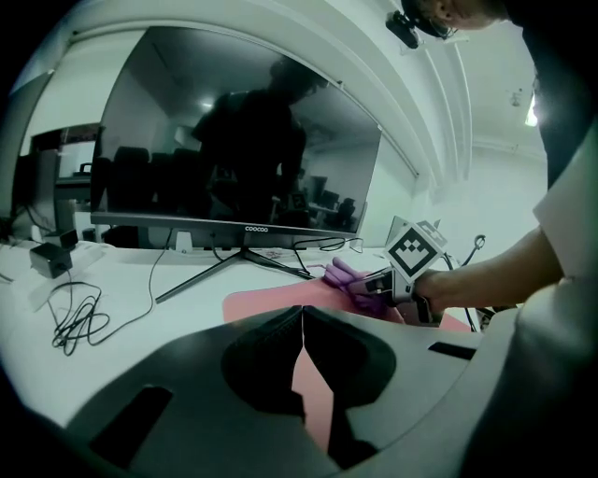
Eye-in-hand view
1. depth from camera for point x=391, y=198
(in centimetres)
134.8 centimetres
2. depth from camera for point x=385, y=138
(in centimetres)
102.5 centimetres
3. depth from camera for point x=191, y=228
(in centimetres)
19.6 centimetres
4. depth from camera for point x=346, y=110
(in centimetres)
25.3 centimetres
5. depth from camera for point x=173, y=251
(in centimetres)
28.0 centimetres
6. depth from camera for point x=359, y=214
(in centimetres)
39.9 centimetres
